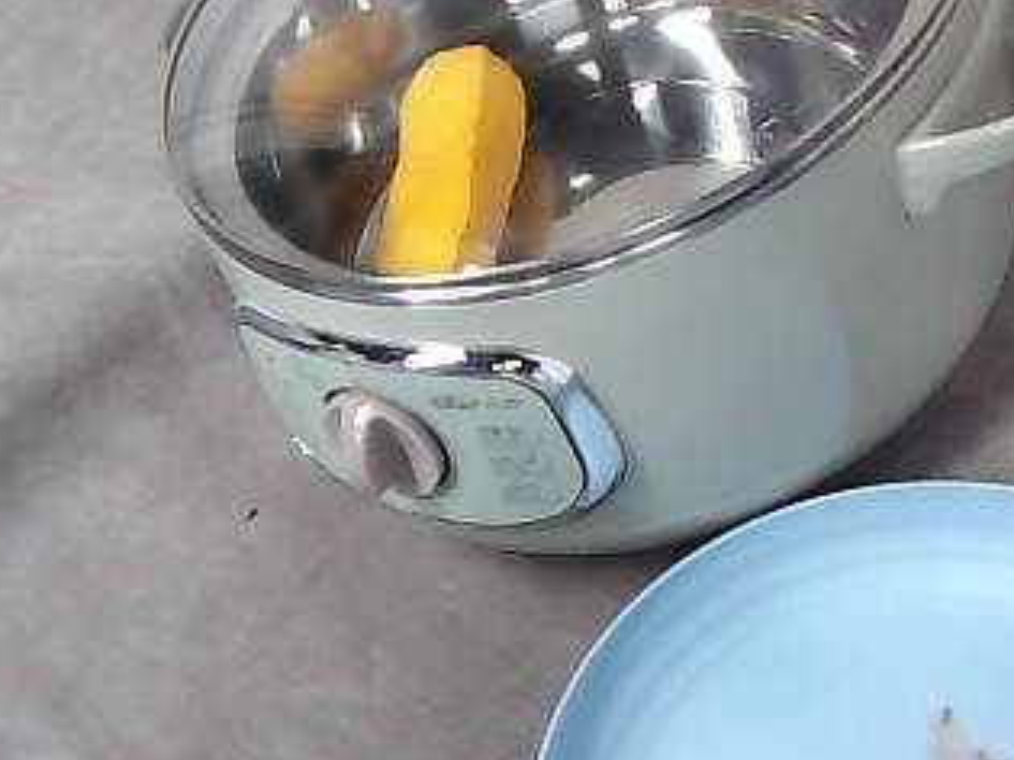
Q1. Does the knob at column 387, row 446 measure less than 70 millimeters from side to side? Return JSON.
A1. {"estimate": true}

